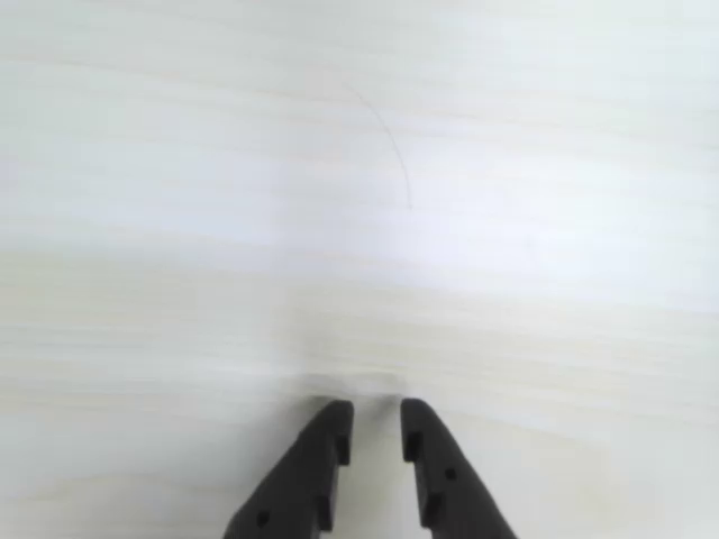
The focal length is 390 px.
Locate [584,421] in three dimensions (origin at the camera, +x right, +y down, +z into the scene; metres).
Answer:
(0.077, 0.038, 0.118)

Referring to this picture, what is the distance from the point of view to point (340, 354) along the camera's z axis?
11.6cm

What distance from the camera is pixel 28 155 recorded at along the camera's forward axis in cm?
11.3

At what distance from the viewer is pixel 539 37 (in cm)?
11.5

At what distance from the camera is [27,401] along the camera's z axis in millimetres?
114

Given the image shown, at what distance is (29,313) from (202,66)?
8.8 cm

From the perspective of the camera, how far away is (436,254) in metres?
0.12

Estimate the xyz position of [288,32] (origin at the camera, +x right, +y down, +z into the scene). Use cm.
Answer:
(-1.2, -7.6, 11.3)

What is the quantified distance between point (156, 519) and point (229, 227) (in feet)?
0.29

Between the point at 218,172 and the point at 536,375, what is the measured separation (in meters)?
0.11

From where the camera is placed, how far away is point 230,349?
0.378 ft

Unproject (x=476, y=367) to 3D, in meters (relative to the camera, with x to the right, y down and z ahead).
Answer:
(0.045, 0.022, 0.117)

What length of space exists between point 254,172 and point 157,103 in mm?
34

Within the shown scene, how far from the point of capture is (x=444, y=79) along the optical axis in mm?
115

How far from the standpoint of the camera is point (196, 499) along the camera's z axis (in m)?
0.12

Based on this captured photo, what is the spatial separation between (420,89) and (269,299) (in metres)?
0.08

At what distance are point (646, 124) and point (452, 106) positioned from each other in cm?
6.0

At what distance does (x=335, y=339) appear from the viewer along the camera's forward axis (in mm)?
116
